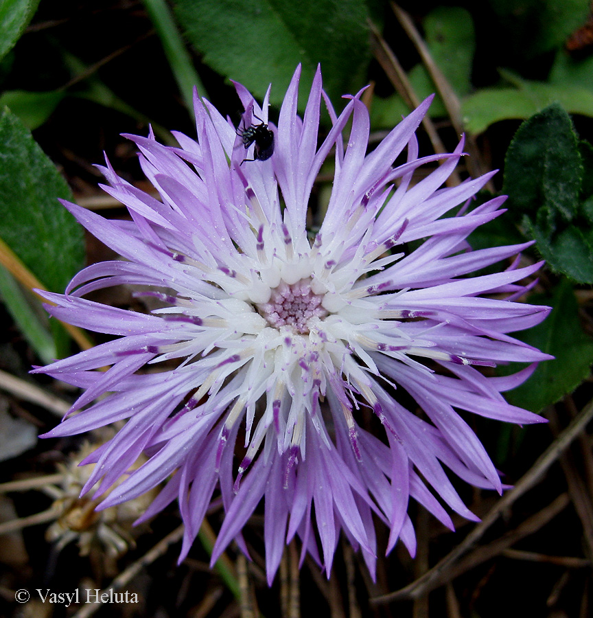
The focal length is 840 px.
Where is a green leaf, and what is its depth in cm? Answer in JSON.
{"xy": [544, 166], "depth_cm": 8.9}
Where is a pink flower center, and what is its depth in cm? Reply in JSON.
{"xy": [293, 306], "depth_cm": 8.0}
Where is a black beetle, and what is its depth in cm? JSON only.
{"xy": [259, 139], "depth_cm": 7.8}
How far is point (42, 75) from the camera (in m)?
0.107
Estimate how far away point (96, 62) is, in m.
0.108
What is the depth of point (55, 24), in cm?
10.5
